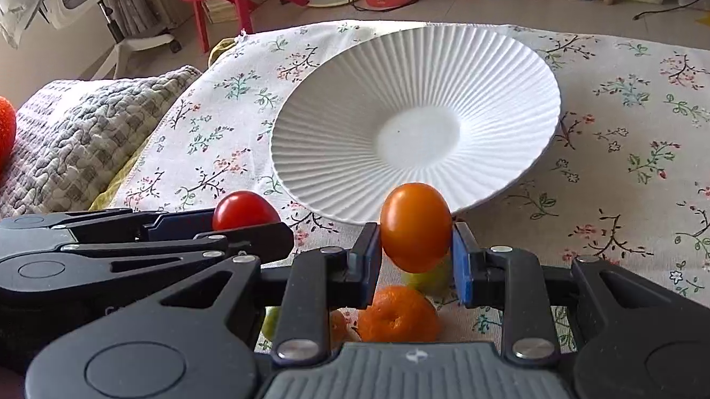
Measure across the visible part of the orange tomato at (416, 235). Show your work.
Physical size ≈ 3.3 cm
Edges: (416, 182), (416, 273)
Size in pixels = 273 - 182 = 91 px
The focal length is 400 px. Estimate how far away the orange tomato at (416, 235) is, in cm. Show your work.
Distance = focal length · physical size / size in pixels = 400 · 3.3 / 91 = 14.5 cm
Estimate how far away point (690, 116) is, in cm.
27.0
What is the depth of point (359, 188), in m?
0.25
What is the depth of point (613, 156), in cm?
25.9
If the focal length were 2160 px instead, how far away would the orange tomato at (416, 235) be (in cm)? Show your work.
Distance = focal length · physical size / size in pixels = 2160 · 3.3 / 91 = 78.3 cm
